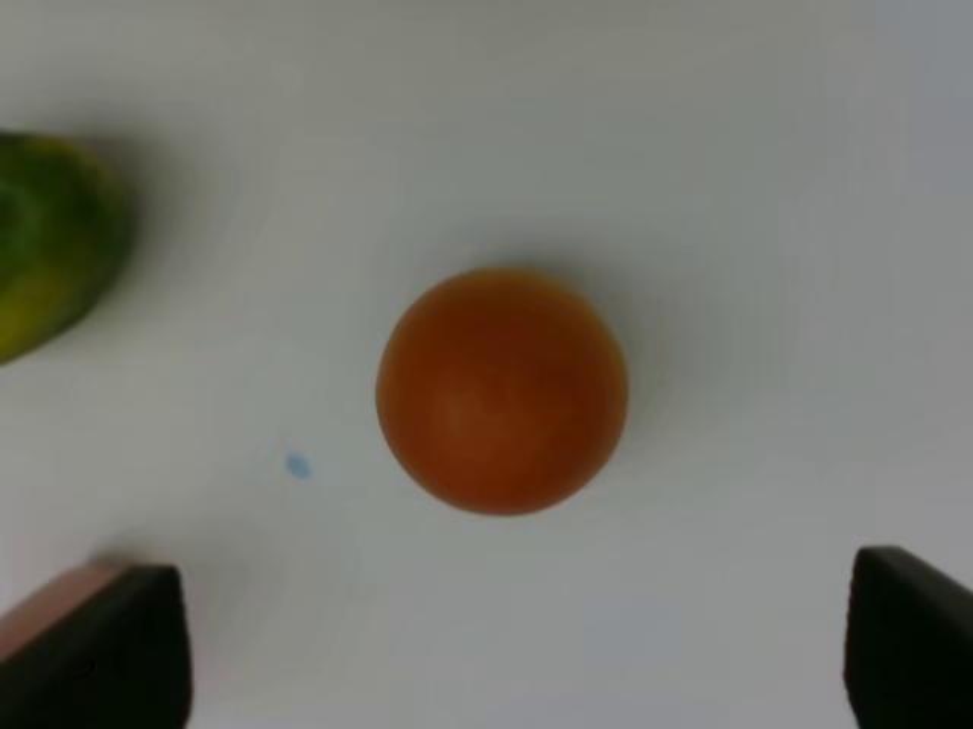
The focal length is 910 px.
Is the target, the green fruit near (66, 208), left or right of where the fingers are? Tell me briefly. From the hand's current position, the green fruit near (66, 208) is to the left.
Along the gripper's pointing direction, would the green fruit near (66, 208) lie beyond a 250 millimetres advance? no
